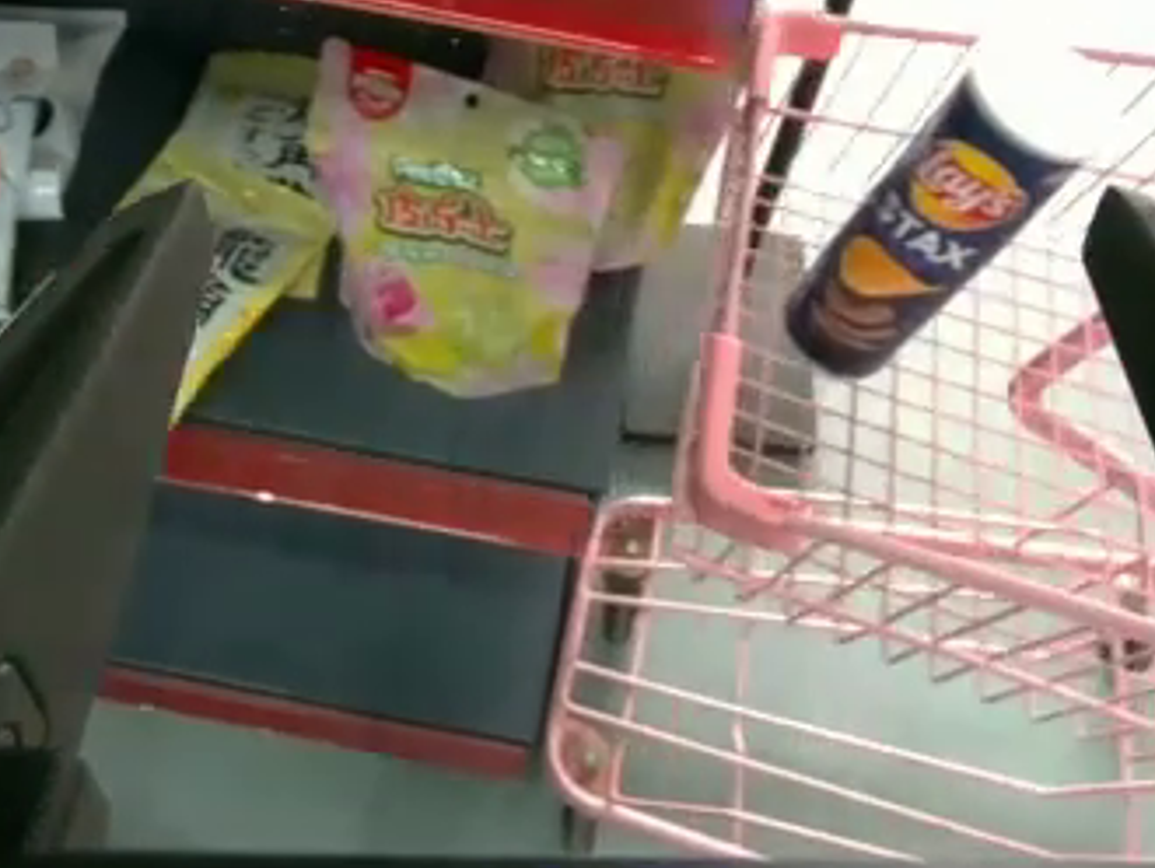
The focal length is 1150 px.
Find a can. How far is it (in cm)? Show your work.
Pixel: (1016, 127)
Opposite edges: (893, 169), (999, 249)
Size in the image = √((999 − 893)² + (249 − 169)²) = 133 px
Actual size ≈ 6.1 cm
Distance from the camera = focal length × actual size ÷ size in the image = 1150 × 6.1 ÷ 133 = 52.7 cm
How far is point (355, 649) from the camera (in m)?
1.018
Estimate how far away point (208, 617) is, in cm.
102.4
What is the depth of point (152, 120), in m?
0.813
